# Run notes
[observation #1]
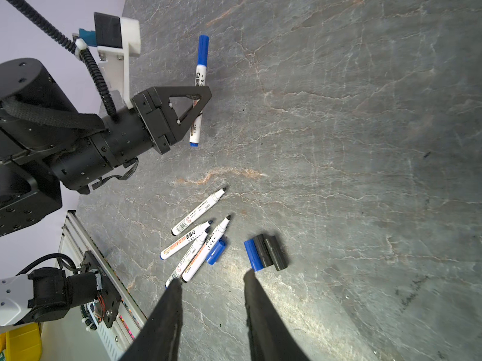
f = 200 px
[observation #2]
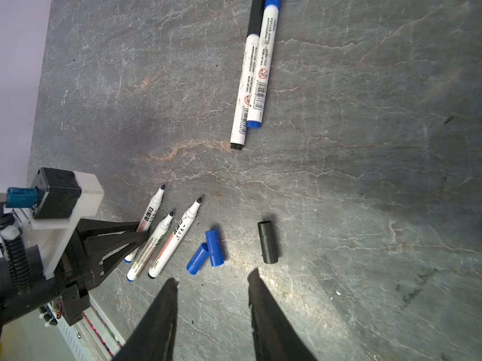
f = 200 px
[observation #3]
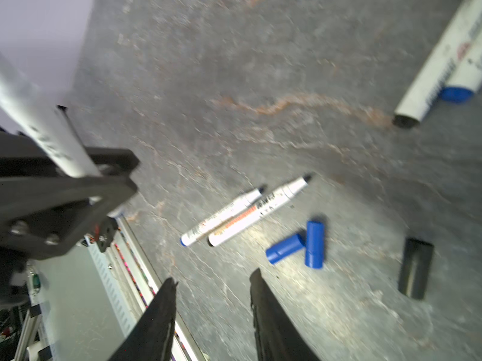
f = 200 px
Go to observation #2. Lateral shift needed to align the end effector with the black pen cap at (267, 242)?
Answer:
It's 2.0in right.
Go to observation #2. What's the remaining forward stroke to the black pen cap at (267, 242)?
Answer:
2.9in from the fingertips.
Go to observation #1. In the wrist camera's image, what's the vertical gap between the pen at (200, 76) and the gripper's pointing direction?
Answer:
Approximately 2.9in up.
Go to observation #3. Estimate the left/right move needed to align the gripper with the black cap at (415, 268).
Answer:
Roughly 5.1in right for the black cap at (415, 268).
